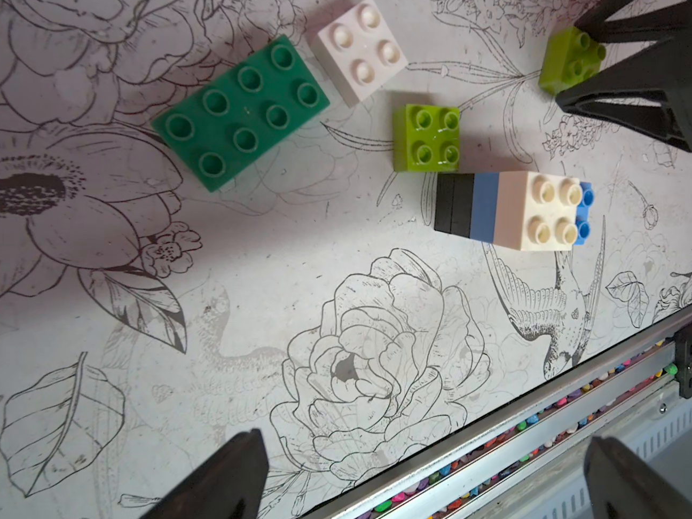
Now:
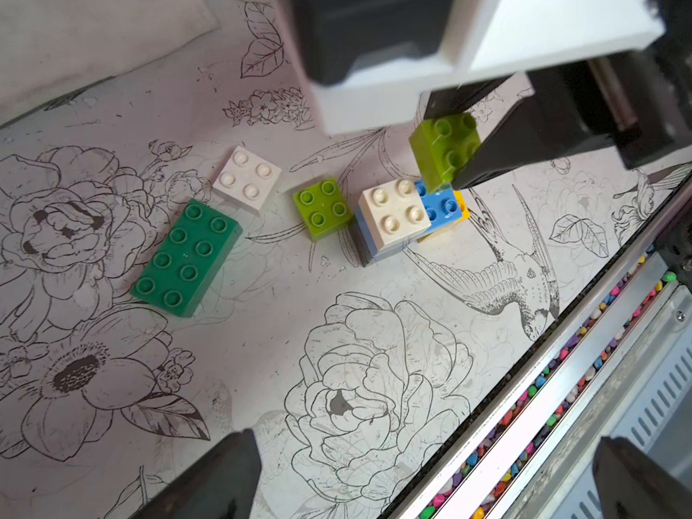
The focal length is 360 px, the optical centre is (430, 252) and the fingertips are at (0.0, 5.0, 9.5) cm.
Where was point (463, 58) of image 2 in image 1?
out of view
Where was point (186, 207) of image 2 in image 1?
[271, 43]
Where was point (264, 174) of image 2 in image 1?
[387, 57]
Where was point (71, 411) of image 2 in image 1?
[2, 242]
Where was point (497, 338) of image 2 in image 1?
[519, 363]
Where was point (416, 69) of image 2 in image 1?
out of view
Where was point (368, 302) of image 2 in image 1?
[421, 271]
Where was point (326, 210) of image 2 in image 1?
[436, 147]
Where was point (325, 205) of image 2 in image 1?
[437, 141]
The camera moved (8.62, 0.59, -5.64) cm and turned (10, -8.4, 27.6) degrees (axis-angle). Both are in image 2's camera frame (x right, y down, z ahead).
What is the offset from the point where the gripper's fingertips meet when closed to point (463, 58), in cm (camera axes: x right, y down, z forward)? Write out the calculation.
Match in image 1: out of view, so can't triangulate
Estimated depth ≈ 7.5 cm
Right of the camera ≈ 0.7 cm
Down from the camera ≈ -3.8 cm
From the fingertips = (right, down, depth) − fingertips = (0.7, -3.8, 7.5) − (0.0, 5.0, 9.5) = (0.7, -8.8, -2.0) cm
Is that point where the fingertips would close? no
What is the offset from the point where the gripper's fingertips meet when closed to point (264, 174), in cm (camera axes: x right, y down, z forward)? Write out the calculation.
Match in image 1: (387, 57)
Lens distortion: small
Without the rotation = (387, 57) rotated by (-10, 8.4, -27.6) degrees = (375, 159)
Parallax in x = 375 − 264 = 111 px
Pixels from centre = 375 − 430 = -55 px
Depth = (focal length × move right − pixels from centre × move ahead) / parallax = (360 × 8.62 − (-55) × (-5.64)) / 111 = (3103.2 − 310.2) / 111 = 2793 / 111 = 25.2 cm
Right of the camera ≈ -11.5 cm
Down from the camera ≈ -5.1 cm
From the fingertips = (right, down, depth) − fingertips = (-11.5, -5.1, 25.2) − (0.0, 5.0, 9.5) = (-11.5, -10.1, 15.7) cm
Is that point where the fingertips would close? no
